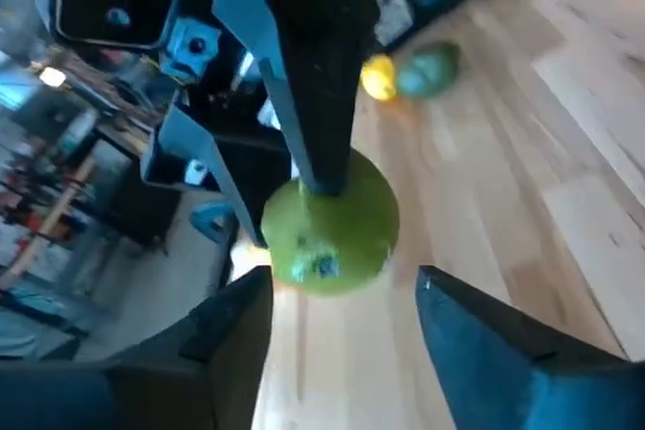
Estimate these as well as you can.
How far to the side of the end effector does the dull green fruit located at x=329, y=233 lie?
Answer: left: 0.006 m
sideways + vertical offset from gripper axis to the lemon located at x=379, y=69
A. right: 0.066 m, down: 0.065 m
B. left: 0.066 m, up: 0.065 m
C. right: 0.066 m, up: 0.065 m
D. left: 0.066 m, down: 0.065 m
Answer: C
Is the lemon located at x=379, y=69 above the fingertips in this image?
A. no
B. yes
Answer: B
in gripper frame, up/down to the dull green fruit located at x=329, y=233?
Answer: up: 0.011 m
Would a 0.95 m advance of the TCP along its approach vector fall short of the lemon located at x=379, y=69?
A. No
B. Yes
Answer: A
